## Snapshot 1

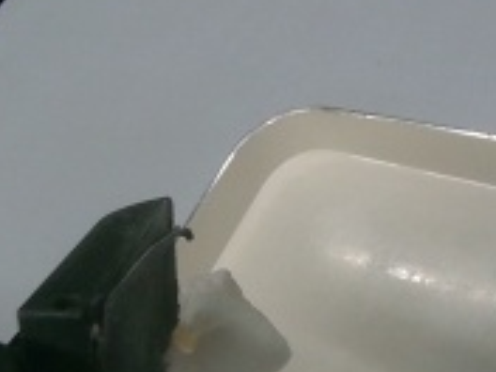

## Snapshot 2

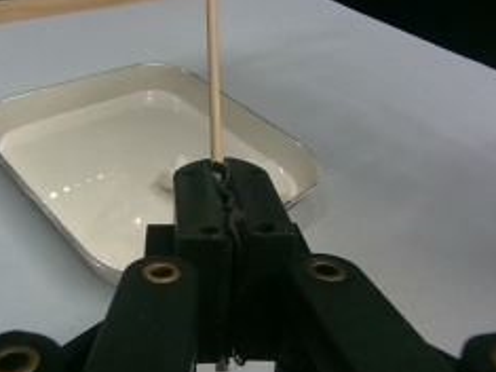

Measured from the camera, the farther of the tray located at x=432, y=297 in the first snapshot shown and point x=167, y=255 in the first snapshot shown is the tray located at x=432, y=297 in the first snapshot shown.
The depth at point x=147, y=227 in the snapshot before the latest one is 3.6 inches.
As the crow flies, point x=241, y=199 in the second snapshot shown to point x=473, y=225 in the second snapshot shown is 9.7 inches.
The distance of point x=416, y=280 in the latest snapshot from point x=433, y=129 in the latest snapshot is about 6.7 inches.
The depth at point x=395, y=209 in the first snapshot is 8.3 inches.
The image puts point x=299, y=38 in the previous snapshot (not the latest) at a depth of 11.6 inches.
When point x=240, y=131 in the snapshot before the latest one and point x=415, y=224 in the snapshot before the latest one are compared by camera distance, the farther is point x=240, y=131 in the snapshot before the latest one.
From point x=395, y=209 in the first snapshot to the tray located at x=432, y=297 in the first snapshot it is 1.4 inches.
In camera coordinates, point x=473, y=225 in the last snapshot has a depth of 11.6 inches.
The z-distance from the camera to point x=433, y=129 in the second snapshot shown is 14.9 inches.
